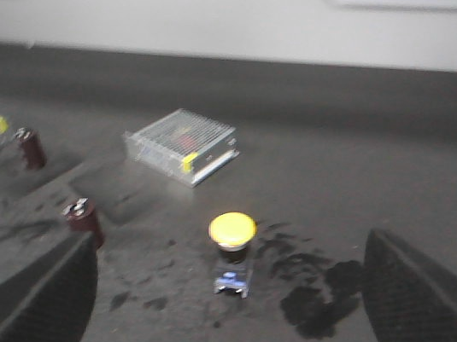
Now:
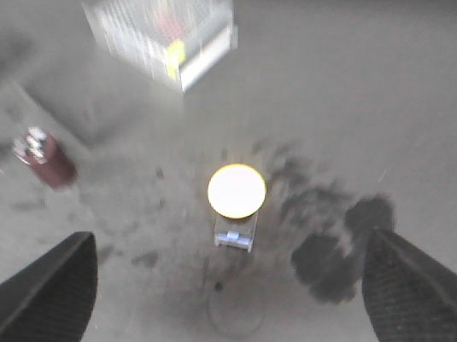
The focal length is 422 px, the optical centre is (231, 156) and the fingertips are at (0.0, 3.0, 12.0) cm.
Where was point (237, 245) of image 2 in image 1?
[233, 286]
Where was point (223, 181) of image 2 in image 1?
[223, 222]
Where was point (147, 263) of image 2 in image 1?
[156, 306]
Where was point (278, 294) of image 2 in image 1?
[268, 331]
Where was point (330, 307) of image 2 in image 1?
out of view
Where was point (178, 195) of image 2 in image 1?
[186, 258]
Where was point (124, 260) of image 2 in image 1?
[137, 304]
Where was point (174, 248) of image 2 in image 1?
[180, 295]
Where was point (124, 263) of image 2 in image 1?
[137, 306]
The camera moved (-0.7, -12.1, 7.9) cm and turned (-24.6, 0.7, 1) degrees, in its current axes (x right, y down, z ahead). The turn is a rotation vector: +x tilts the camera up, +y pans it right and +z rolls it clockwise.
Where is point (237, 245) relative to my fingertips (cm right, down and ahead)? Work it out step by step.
Match in image 1: (233, 286)
Lens distortion: small
Without the rotation = (233, 286) rotated by (24.6, -0.7, -1) degrees = (228, 101)
Parallax in y = 101 - 245 = -144 px
Pixels from centre = 101 - 156 = -55 px
Depth = (focal length * move down - pixels from centre * move ahead) / parallax = (422 * (-12.1) - (-55) * 7.9) / (-144) = (-5106.2 - (-434.5)) / (-144) = -4671.7 / (-144) = 32.4 cm
Right of the camera = (x - centre x) * depth / focal length = (237 - 231) * 32.4 / 422 = 0.5 cm
Down from the camera = (y - centre y) * depth / focal length = (245 - 156) * 32.4 / 422 = 6.8 cm
Offset = (right, down, depth) - fingertips = (0.5, 6.8, 32.4) - (0.0, 3.0, 12.0) = (0.5, 3.8, 20.4) cm
Between the fingers? no
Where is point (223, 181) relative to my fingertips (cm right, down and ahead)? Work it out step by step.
Match in image 1: (223, 222)
Lens distortion: small
Without the rotation = (223, 222) rotated by (24.6, -0.7, -1) degrees = (217, 37)
Parallax in y = 37 - 181 = -144 px
Pixels from centre = 37 - 156 = -119 px
Depth = (focal length * move down - pixels from centre * move ahead) / parallax = (422 * (-12.1) - (-119) * 7.9) / (-144) = (-5106.2 - (-940.1)) / (-144) = -4166.1 / (-144) = 28.9 cm
Right of the camera = (x - centre x) * depth / focal length = (223 - 231) * 28.9 / 422 = -0.5 cm
Down from the camera = (y - centre y) * depth / focal length = (181 - 156) * 28.9 / 422 = 1.7 cm
Offset = (right, down, depth) - fingertips = (-0.5, 1.7, 28.9) - (0.0, 3.0, 12.0) = (-0.5, -1.3, 16.9) cm
Between the fingers? no
